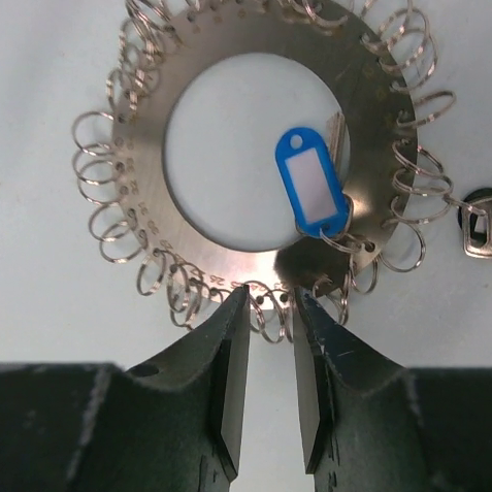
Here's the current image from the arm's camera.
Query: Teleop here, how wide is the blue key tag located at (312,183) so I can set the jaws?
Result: ~2.1 centimeters.
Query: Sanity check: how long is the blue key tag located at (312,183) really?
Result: ~4.8 centimeters.
